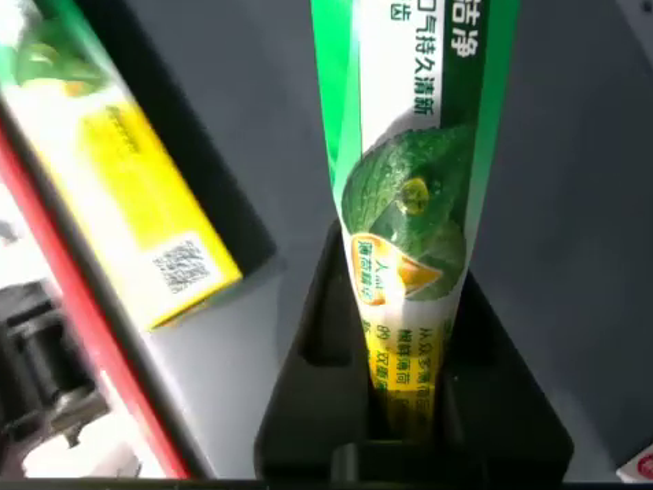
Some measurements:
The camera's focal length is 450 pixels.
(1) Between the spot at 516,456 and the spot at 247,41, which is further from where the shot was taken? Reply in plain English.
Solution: Comparing the spot at 247,41 with the spot at 516,456, the object at greater depth is the spot at 247,41.
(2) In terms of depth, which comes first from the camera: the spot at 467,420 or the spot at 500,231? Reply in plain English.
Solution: When the spot at 467,420 and the spot at 500,231 are compared by distance to the camera, the closer is the spot at 467,420.
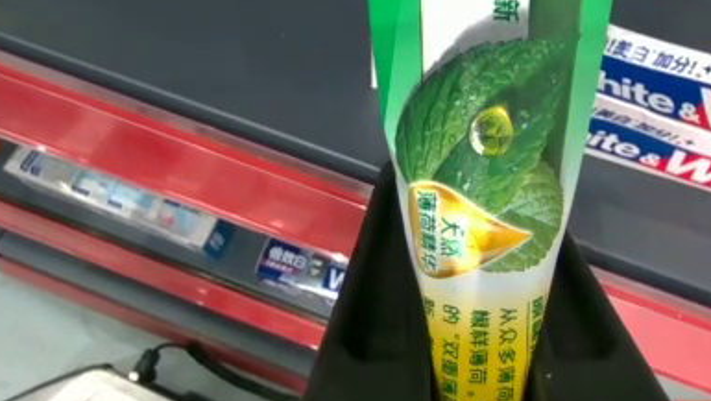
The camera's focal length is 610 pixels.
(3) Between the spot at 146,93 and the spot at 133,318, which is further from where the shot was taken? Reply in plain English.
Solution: Comparing the spot at 133,318 with the spot at 146,93, the object at greater depth is the spot at 133,318.
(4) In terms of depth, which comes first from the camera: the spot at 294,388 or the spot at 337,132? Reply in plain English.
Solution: When the spot at 294,388 and the spot at 337,132 are compared by distance to the camera, the closer is the spot at 337,132.
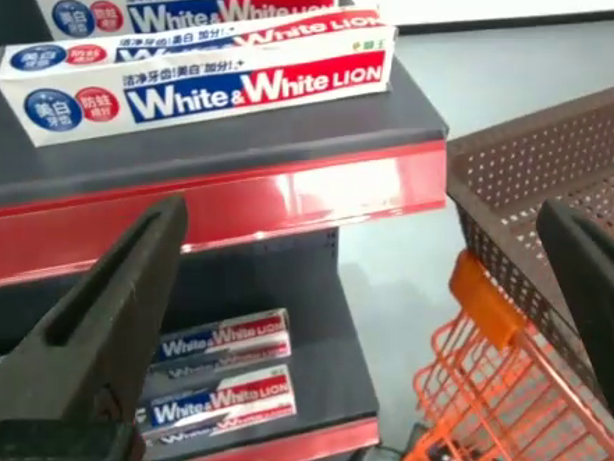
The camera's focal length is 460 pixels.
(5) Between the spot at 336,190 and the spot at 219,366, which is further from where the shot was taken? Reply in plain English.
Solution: Comparing the spot at 219,366 with the spot at 336,190, the object at greater depth is the spot at 219,366.
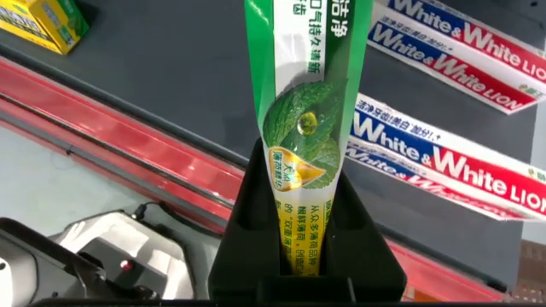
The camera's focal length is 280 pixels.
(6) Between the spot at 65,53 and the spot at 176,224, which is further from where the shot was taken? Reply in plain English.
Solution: Comparing the spot at 176,224 with the spot at 65,53, the object at greater depth is the spot at 176,224.
